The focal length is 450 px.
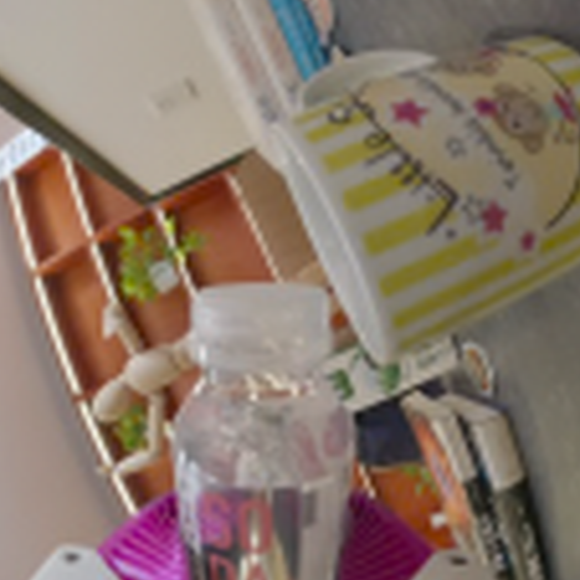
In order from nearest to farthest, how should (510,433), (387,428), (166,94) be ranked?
(510,433)
(166,94)
(387,428)

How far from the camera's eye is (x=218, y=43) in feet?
1.125

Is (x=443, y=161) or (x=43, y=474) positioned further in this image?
(x=43, y=474)

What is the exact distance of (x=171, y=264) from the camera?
2268 mm

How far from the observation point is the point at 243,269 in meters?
2.467

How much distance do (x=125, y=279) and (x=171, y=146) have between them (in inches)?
51.66

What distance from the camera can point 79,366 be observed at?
2.424 metres

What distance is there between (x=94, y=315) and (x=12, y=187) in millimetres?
977

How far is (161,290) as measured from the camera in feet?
7.449

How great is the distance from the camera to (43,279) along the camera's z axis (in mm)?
2382

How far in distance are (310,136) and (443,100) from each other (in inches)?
1.31

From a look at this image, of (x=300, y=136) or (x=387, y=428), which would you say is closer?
(x=300, y=136)

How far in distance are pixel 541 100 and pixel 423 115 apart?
0.035 metres

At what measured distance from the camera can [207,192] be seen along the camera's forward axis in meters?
2.438

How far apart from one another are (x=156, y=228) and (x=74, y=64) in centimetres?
177.0

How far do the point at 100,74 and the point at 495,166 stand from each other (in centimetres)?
78.7

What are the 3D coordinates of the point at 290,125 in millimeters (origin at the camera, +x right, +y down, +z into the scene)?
(0, -40, 105)

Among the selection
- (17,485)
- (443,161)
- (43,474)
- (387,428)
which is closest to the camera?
(443,161)

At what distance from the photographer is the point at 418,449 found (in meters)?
0.943

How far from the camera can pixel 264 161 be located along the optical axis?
1.033m

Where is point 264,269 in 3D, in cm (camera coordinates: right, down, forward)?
(-14.0, -11.4, 246.2)

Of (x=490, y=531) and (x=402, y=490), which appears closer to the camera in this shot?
(x=490, y=531)

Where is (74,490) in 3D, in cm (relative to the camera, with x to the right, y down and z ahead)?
(-116.1, 108.5, 205.8)
